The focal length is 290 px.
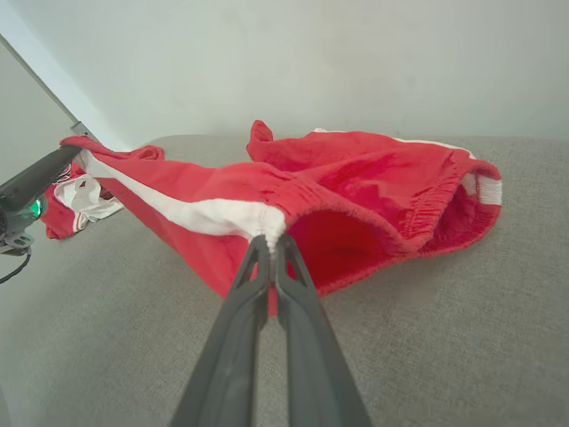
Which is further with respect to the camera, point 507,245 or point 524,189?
point 524,189

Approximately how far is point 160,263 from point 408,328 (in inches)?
11.60

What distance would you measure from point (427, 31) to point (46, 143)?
45.77 inches

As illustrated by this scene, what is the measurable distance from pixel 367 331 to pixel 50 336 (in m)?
0.401

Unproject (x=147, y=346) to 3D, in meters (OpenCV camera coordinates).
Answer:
(-0.137, 0.133, 0.277)

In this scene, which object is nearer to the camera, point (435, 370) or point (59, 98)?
point (435, 370)

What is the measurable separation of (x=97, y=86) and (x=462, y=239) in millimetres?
1126

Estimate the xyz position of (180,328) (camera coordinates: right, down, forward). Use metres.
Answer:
(-0.102, 0.113, 0.274)

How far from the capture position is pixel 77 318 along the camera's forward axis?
360 millimetres

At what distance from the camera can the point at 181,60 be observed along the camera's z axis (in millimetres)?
672

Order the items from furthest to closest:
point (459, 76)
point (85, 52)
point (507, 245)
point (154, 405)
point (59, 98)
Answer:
point (59, 98)
point (85, 52)
point (459, 76)
point (154, 405)
point (507, 245)

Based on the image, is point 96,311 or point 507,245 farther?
point 96,311

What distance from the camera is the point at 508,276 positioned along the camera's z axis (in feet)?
0.626

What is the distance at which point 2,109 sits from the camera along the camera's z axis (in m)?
0.882

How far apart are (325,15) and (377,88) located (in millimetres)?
130

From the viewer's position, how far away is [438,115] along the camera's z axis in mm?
437

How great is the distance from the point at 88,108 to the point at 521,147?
122.1 centimetres

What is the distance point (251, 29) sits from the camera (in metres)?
0.523

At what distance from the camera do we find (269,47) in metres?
0.527

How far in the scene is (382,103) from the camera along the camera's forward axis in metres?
0.475

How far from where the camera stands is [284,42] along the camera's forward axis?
1.654 feet

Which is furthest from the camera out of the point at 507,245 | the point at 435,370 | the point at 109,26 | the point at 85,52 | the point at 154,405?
the point at 85,52

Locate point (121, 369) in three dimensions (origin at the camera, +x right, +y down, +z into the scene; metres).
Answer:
(-0.163, 0.156, 0.272)
